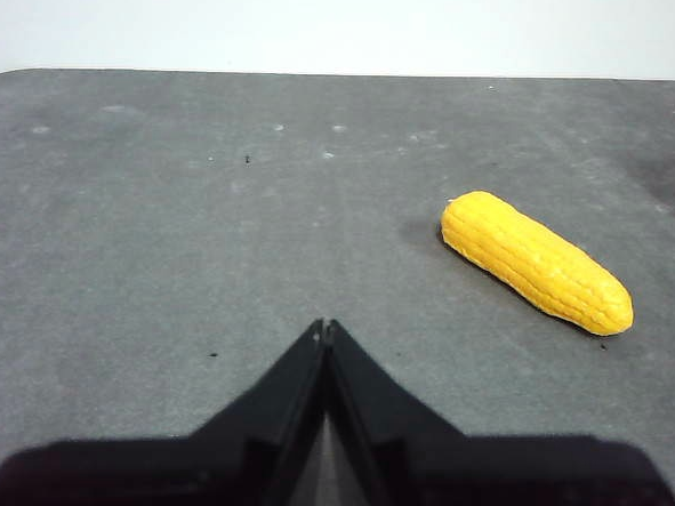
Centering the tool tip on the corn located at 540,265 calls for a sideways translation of 0.128 m to the right.
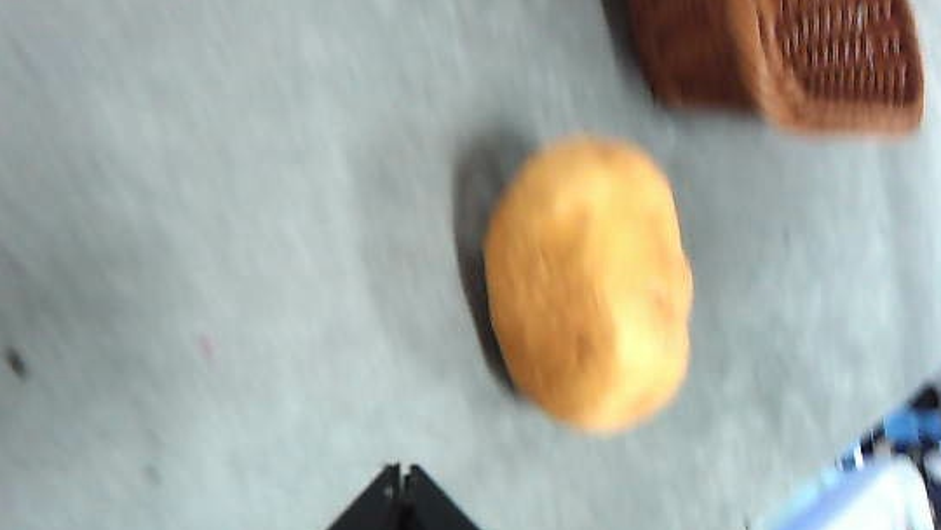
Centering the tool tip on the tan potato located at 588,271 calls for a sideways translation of 0.051 m to the right.
